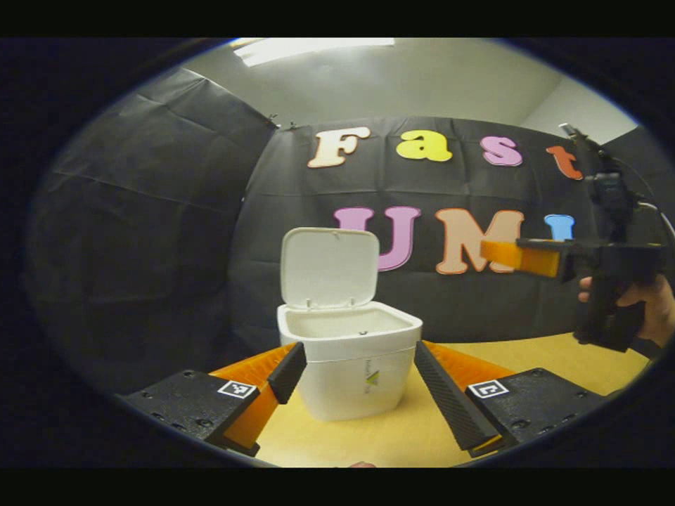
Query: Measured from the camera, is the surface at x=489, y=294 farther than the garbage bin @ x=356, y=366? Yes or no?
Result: yes
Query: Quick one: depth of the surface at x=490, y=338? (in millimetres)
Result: About 617 millimetres.
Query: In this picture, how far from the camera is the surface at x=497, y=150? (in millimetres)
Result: I'd estimate 651 millimetres.
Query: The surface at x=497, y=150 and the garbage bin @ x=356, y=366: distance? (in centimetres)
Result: Straight line: 100.2 centimetres.
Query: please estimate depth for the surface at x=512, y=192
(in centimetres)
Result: It's about 60.5 centimetres away.
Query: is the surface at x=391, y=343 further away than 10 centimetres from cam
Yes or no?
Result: yes
